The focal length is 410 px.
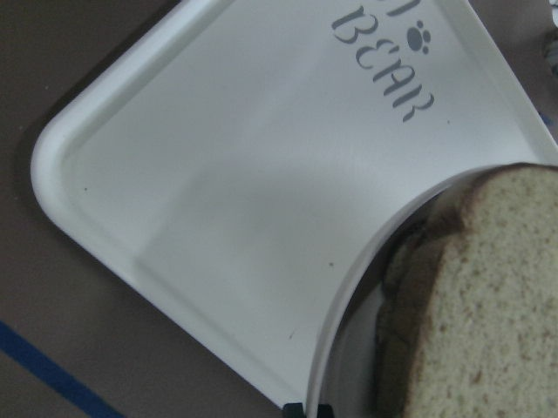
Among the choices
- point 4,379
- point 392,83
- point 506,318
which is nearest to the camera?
point 506,318

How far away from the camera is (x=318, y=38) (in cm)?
23.2

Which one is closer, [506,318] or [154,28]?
[506,318]

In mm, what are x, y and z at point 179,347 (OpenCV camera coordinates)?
(-51, 70, 208)

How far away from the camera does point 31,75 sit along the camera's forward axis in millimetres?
180

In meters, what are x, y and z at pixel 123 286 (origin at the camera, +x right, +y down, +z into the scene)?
(-0.076, 0.037, 0.197)

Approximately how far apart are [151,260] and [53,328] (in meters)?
0.05

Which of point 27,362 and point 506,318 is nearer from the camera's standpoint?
point 506,318

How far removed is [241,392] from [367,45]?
0.702ft

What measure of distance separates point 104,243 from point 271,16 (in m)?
0.15

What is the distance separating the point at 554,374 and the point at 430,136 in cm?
15.7

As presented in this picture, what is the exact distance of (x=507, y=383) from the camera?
14.9 centimetres

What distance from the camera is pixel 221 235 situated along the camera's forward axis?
0.702 feet

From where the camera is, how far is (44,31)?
0.18m

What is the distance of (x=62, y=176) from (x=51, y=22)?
0.230ft

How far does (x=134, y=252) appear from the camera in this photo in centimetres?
19.7

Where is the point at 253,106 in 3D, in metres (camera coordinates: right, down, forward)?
(-0.014, -0.056, 0.219)

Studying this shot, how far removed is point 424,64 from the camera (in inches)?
10.32

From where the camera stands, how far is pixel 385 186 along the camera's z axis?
0.834 feet

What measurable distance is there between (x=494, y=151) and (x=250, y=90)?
0.609 feet

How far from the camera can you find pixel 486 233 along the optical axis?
146 millimetres

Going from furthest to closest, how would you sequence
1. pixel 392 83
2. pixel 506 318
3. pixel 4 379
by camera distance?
pixel 392 83, pixel 4 379, pixel 506 318
